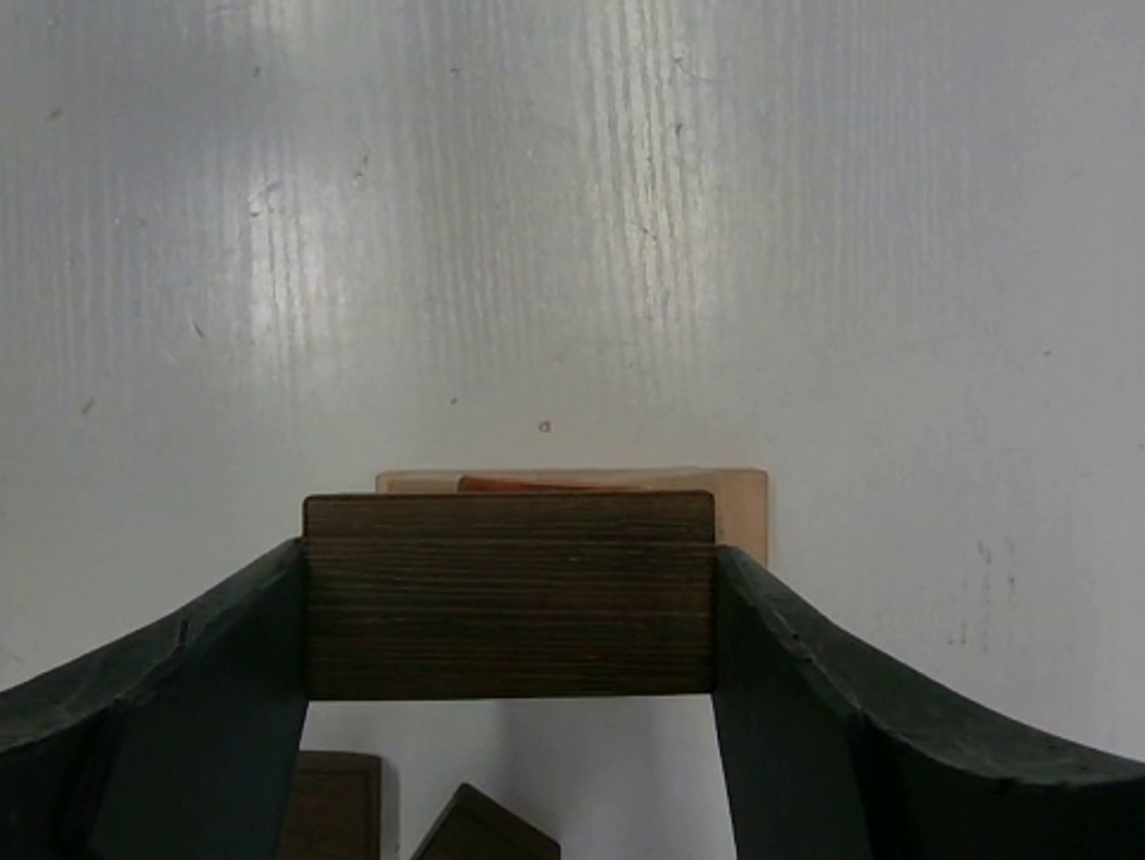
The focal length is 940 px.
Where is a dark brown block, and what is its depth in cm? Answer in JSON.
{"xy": [509, 573], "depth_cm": 13.4}
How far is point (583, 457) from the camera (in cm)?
22.7
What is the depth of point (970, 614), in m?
0.225
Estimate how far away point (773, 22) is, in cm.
22.2
